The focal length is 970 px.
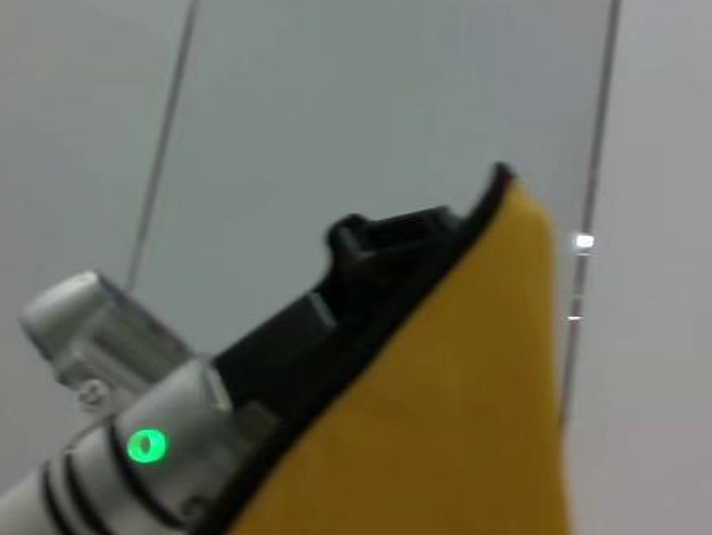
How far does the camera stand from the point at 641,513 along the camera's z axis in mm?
788

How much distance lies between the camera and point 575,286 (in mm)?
879

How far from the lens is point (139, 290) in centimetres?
77.8

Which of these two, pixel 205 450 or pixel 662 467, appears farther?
pixel 662 467

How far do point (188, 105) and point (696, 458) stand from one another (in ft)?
1.605

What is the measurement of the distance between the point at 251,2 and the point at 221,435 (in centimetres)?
56.6

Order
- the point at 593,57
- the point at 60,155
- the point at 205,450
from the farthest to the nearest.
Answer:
the point at 593,57 > the point at 60,155 > the point at 205,450

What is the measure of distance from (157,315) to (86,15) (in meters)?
0.256

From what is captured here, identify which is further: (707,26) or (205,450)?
(707,26)

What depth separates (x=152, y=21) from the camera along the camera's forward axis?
0.812 m

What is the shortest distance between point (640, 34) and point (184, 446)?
67.5 cm

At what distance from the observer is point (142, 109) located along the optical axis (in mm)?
799

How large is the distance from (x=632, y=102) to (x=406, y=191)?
0.216 meters

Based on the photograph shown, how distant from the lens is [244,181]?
816mm

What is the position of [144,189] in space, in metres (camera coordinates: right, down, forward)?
(-0.173, -0.063, 0.790)

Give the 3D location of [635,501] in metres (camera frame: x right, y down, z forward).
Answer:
(0.220, 0.184, 0.795)

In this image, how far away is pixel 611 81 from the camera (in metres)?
0.899

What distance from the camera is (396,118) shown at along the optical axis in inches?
34.02

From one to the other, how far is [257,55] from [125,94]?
119 mm

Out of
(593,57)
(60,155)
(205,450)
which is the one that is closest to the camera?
(205,450)

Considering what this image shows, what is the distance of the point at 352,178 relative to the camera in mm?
844

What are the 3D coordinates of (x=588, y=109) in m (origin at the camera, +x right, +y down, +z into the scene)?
(0.216, -0.148, 0.921)

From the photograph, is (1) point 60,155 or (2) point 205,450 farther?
(1) point 60,155
